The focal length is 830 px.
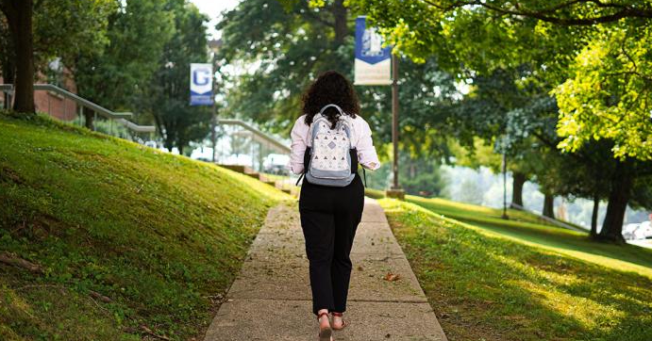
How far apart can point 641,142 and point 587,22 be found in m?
9.13

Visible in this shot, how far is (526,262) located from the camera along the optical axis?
498 inches

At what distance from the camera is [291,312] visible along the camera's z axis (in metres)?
7.30

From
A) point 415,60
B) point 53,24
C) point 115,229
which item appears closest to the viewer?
point 115,229

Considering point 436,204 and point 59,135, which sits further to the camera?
point 436,204

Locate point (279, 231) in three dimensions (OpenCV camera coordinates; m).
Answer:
(-0.69, 0.91, 12.42)

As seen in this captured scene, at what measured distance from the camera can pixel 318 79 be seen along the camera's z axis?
6.37 meters

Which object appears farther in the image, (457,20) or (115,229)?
(457,20)

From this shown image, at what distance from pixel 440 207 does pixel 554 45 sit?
28289 mm

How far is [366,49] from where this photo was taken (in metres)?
21.0

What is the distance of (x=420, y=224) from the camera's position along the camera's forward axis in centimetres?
1432

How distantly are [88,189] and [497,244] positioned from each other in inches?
280

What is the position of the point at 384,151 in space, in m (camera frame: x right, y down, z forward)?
(2.87, -0.95, 40.54)

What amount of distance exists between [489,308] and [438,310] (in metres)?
0.59

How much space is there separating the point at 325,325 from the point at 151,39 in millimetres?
29355

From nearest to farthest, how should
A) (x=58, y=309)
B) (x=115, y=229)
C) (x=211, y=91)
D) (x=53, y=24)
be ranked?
1. (x=58, y=309)
2. (x=115, y=229)
3. (x=53, y=24)
4. (x=211, y=91)

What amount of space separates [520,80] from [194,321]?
22087 mm

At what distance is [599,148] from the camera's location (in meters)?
29.9

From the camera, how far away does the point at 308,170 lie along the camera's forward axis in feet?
20.2

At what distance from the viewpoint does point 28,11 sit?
17.0m

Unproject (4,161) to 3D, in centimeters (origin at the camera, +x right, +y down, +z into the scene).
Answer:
(-387, -11, 991)

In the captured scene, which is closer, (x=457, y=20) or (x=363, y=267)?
(x=363, y=267)

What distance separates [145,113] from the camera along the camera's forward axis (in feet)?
156
